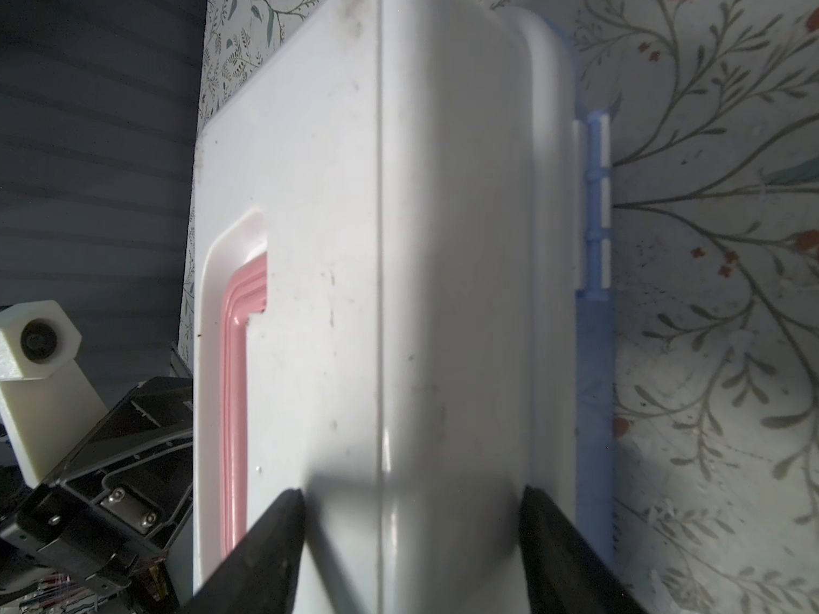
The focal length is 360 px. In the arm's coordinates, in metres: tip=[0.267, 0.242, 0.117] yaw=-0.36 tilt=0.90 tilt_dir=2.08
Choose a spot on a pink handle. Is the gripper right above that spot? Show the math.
Pink handle: pixel (247, 287)
Going straight down, the gripper lands at: (410, 509)
Error right in the image ≈ -0.059 m
Error up in the image ≈ 0.058 m
Image right, in the arm's axes = (cos(yaw), sin(yaw)) = (cos(-0.36), sin(-0.36)) = (0.936, -0.352)
Image up, in the arm's axes = (-sin(yaw), cos(yaw)) = (0.352, 0.936)
Move = error right × image right + error up × image up = -0.059 × (0.936, -0.352) + 0.058 × (0.352, 0.936) = (-0.035, 0.075) m
Target = tip + move = (0.267, 0.242) + (-0.035, 0.075) = (0.232, 0.317) m
Length of the move = √((-0.035)² + 0.075²) = 0.083 m
Lined up (within 0.02 m)? 0.083 ≥ 0.02, so no
